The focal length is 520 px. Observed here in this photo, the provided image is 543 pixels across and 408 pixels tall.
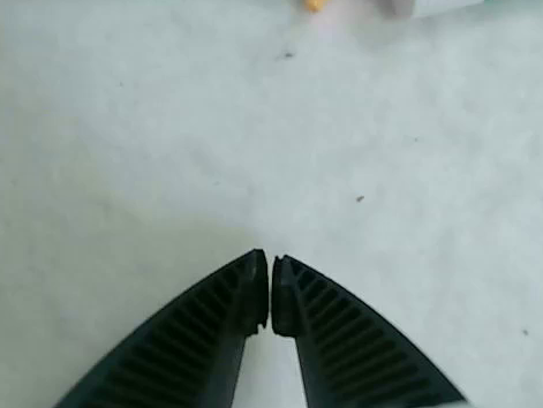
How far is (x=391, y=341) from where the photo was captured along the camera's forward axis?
101 mm

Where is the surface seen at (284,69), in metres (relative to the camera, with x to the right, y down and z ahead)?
(0.004, -0.045, 0.174)

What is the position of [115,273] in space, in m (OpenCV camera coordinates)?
(-0.048, 0.022, 0.165)

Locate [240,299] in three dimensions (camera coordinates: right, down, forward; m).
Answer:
(-0.007, 0.022, 0.120)

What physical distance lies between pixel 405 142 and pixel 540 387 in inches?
3.55

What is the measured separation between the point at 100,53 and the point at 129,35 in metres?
0.011

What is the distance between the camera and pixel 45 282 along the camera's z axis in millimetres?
165

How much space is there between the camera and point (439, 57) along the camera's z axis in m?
0.176

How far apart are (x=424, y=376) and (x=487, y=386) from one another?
0.085 metres

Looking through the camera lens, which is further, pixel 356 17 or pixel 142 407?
pixel 356 17

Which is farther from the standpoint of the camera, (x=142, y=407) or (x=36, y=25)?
(x=36, y=25)

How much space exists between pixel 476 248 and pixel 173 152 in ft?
0.340

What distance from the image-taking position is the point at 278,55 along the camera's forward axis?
6.87 inches

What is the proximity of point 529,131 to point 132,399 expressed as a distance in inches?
5.92

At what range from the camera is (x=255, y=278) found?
129mm

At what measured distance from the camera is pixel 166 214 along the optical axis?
0.167 meters

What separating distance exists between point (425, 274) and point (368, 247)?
2.1 cm

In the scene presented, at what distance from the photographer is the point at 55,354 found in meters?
0.162

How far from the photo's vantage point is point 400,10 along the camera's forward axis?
0.172 m

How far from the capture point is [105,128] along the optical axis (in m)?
0.171
